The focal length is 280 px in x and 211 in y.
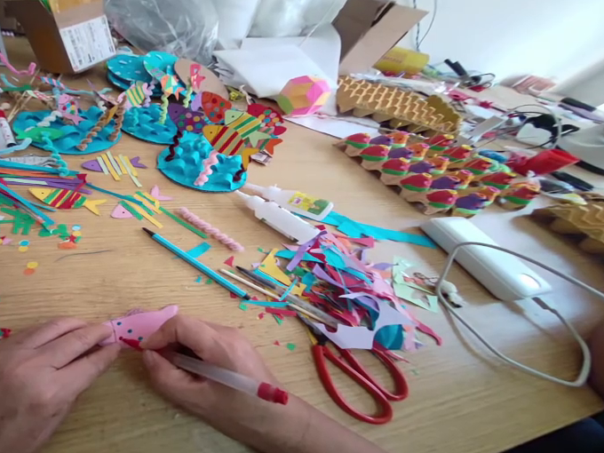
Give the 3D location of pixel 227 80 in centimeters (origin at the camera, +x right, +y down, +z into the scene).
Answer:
(-15.3, -44.1, 62.0)

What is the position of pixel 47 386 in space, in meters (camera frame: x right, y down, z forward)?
(-0.123, 0.115, 0.108)

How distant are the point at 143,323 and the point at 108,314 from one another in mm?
32

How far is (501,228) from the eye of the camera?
67.6 cm

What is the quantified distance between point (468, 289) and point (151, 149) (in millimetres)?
481

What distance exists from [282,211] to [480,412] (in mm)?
285

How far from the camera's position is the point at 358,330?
0.313 meters

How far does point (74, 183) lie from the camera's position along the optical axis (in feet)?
0.802

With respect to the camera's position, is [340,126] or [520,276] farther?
[340,126]

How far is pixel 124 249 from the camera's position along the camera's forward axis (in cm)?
23.9

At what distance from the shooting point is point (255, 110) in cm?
38.2

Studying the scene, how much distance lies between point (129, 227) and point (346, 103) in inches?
26.33

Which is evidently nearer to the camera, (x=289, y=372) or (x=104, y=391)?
(x=104, y=391)

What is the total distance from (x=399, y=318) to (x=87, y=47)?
67.7 cm

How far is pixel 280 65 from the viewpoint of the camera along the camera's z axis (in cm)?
69.6

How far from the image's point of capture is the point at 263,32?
80.5cm

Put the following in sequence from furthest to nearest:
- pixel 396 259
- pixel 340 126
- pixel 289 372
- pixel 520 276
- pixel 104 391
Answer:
pixel 340 126, pixel 520 276, pixel 396 259, pixel 289 372, pixel 104 391

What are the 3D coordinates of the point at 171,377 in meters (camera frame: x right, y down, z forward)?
(-0.075, 0.126, 0.162)

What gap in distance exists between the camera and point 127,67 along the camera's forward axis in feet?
1.431

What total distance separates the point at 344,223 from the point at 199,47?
61.2 centimetres

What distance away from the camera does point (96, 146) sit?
30.1 cm

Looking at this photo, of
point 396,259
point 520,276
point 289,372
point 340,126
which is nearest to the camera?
point 289,372

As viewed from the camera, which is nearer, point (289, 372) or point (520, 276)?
point (289, 372)
